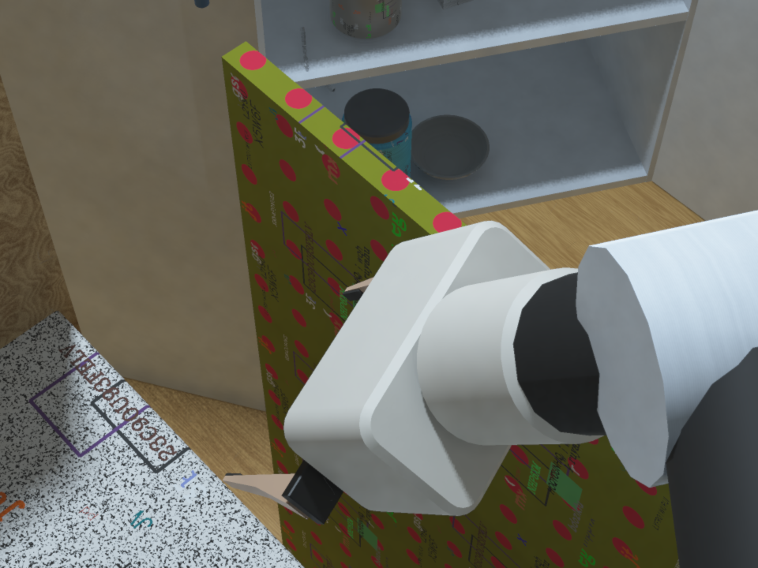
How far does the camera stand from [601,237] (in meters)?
1.75

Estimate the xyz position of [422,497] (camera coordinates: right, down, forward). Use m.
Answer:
(0.014, 0.072, 0.475)

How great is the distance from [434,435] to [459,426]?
0.043ft

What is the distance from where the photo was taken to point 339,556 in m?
1.36

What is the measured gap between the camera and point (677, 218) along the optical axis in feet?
5.79

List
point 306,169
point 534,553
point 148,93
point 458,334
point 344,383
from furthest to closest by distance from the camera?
point 148,93, point 534,553, point 306,169, point 344,383, point 458,334

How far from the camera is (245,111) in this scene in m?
0.91

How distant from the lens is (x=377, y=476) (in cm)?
48.2

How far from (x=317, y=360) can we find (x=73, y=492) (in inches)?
11.54

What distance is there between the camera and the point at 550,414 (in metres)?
0.42

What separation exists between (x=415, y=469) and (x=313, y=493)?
0.200 ft

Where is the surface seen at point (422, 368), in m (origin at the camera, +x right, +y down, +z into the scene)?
(0.014, 0.028, 0.466)

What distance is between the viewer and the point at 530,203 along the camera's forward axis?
5.824ft

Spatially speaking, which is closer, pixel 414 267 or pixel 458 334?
pixel 458 334

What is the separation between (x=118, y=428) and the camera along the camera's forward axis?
854 mm

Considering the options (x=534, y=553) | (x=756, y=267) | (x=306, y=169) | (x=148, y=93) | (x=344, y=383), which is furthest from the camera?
(x=148, y=93)

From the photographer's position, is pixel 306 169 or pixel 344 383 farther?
pixel 306 169

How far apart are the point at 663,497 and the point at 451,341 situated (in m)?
0.37

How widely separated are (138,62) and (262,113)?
12.12 inches

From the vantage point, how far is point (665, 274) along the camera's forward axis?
1.155 feet

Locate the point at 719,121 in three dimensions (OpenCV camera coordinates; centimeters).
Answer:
(39.2, -18.7, 163.1)

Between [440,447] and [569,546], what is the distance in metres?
0.47

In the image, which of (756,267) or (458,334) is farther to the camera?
(458,334)
